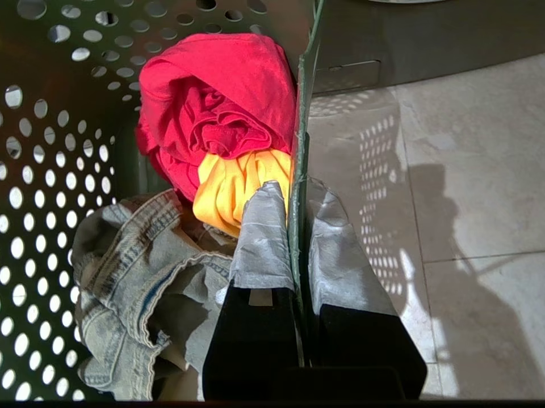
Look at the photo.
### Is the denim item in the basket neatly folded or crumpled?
Crumpled

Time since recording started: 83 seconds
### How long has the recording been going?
It has been going for 83 seconds.

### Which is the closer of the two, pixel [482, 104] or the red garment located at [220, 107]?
red garment located at [220, 107]

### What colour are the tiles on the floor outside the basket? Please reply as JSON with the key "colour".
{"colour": "grey"}

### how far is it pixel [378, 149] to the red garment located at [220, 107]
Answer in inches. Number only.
23.6

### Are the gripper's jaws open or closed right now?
The gripper is closed, with its jaws pinching the thin rim of the basket.

